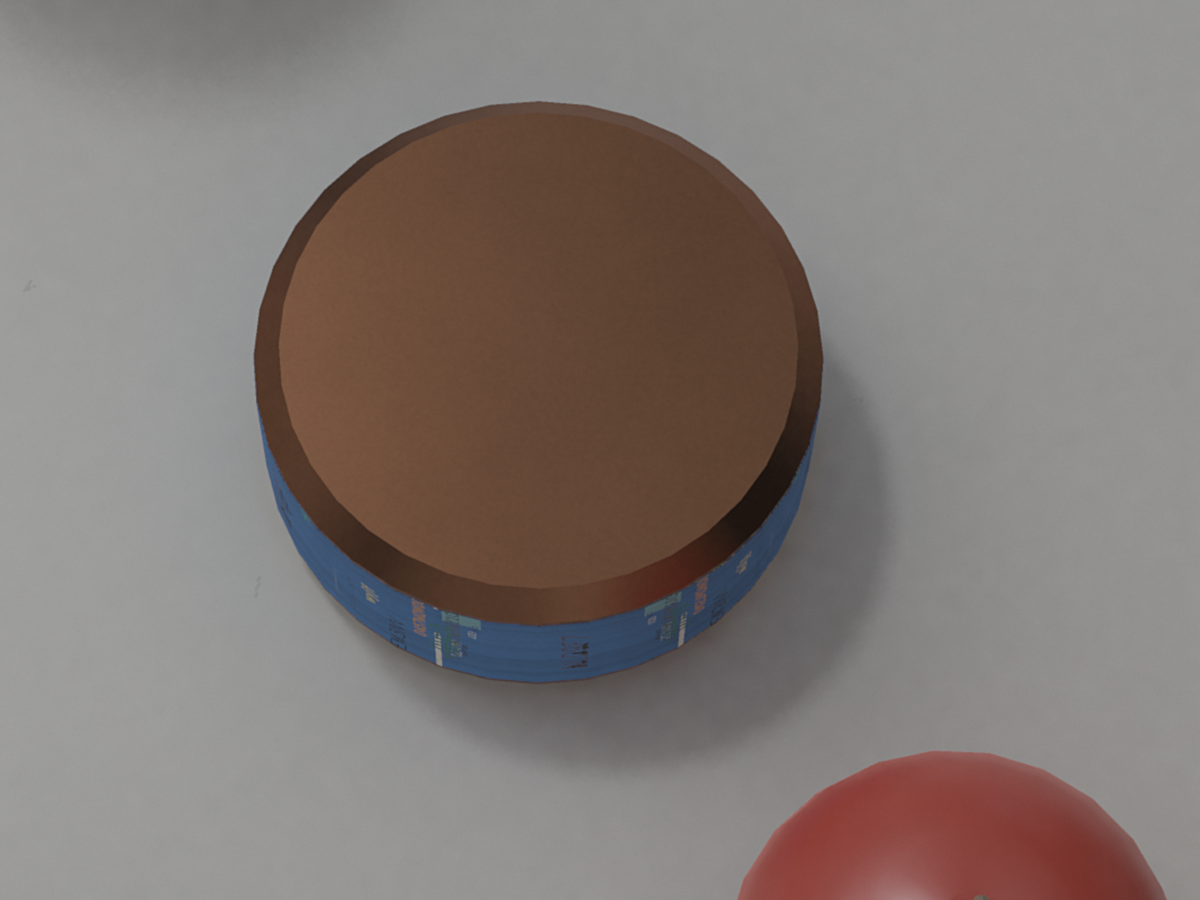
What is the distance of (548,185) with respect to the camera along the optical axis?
59.8 centimetres

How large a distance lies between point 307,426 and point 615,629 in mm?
54

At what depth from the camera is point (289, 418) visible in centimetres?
58.3

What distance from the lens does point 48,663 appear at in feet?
1.984

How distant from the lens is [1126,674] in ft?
1.992

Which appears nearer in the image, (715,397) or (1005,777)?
(1005,777)

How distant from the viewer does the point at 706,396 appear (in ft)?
1.920

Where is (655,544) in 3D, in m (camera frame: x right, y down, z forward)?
(0.008, 0.014, 0.576)

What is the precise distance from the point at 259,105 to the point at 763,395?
0.108m

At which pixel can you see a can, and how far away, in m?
(538, 390), 0.585 m

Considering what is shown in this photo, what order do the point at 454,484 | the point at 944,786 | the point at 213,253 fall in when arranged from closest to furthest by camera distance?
the point at 944,786, the point at 454,484, the point at 213,253

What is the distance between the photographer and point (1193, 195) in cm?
63.8

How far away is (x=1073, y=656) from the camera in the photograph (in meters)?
0.608

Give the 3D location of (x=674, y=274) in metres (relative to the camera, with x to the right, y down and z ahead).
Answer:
(0.011, -0.026, 0.593)

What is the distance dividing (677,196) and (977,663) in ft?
0.279

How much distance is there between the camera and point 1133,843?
553 mm

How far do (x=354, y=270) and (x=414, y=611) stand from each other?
0.171 feet
